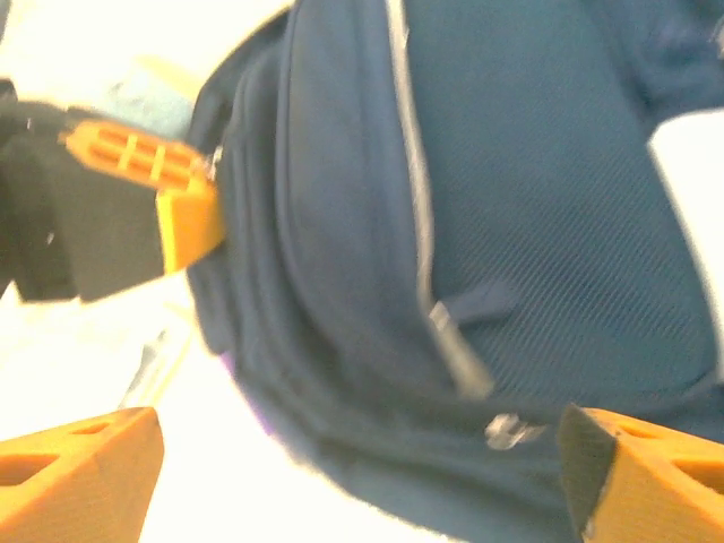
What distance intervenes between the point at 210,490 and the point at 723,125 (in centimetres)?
38.3

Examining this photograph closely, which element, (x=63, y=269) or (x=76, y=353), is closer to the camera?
(x=63, y=269)

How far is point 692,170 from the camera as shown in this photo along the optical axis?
244 mm

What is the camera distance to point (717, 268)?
228 mm

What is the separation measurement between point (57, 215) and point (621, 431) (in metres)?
0.169

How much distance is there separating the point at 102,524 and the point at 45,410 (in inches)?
15.02

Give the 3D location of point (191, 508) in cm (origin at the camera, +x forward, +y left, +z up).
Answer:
(30.2, 11.5, -16.4)

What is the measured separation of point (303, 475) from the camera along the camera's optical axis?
279 millimetres

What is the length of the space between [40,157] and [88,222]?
0.078 feet

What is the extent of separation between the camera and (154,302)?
36.1 cm

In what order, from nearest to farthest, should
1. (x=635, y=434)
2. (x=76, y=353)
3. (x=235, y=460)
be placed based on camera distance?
(x=635, y=434) → (x=235, y=460) → (x=76, y=353)

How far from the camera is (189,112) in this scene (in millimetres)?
405

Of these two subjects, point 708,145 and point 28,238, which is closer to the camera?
point 28,238

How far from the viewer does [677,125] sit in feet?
0.829

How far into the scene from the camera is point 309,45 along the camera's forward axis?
192 millimetres

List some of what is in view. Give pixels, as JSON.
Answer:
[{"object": "blurred student bag", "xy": [509, 226]}]

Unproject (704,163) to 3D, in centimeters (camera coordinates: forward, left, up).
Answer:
(24.3, -19.0, 5.8)

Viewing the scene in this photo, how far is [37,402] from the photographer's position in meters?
0.381
